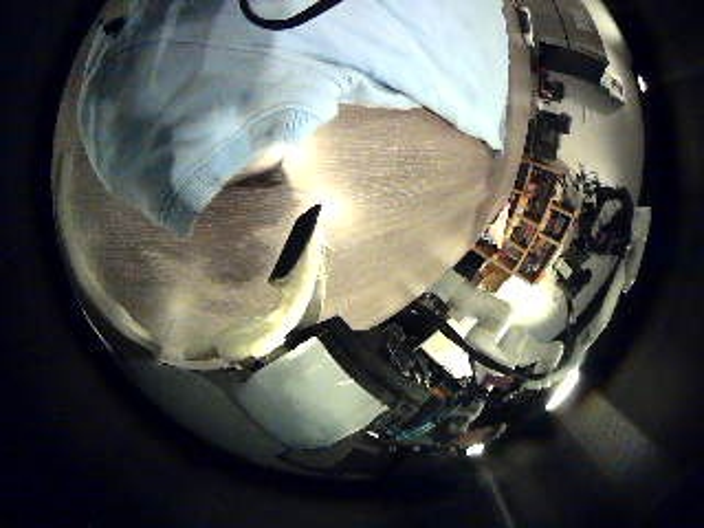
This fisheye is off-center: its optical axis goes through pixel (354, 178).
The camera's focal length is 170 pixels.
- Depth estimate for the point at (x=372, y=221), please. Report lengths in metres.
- 0.127 metres
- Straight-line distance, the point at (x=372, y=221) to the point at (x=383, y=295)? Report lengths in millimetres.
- 139 millimetres
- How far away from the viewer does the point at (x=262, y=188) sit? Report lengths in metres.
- 0.078 metres
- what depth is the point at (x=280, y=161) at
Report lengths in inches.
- 3.1 inches
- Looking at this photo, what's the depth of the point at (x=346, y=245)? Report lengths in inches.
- 4.7 inches
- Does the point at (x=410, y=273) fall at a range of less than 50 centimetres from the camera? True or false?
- True
